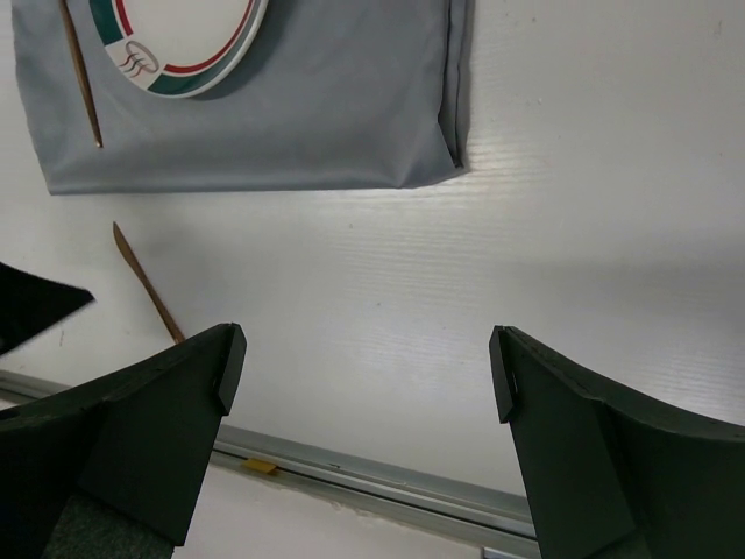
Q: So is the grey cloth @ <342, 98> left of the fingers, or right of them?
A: Left.
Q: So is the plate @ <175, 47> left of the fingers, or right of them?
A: Left.
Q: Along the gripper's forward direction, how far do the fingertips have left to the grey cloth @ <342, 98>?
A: About 225 millimetres.
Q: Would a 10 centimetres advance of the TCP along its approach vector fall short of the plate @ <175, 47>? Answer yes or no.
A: Yes.
